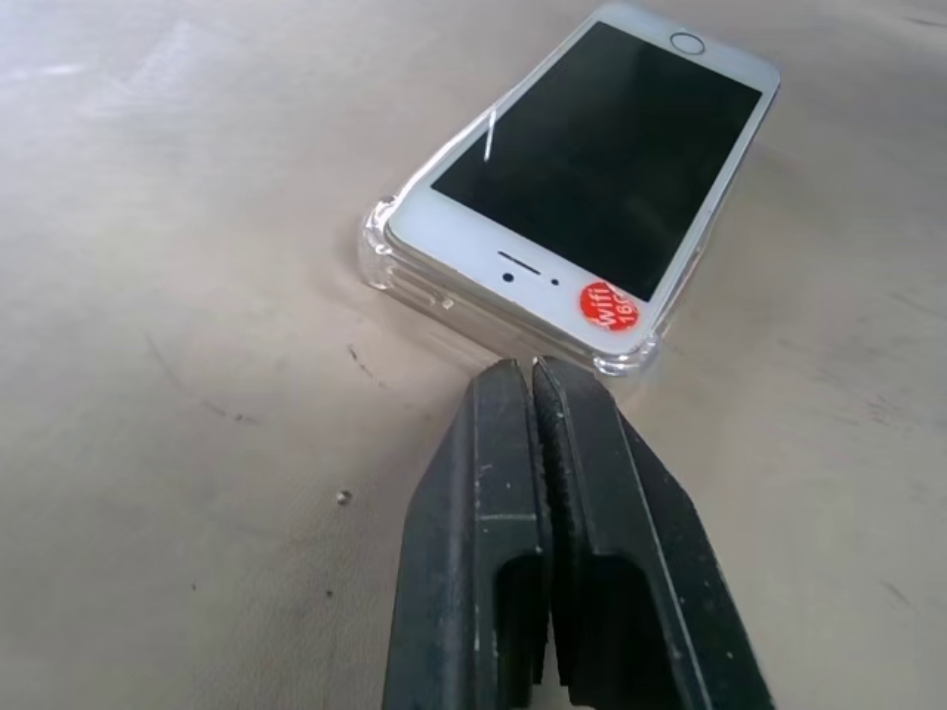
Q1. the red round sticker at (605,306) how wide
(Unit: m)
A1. 0.011 metres or so.

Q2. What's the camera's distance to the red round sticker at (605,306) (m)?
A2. The depth is 0.105 metres.

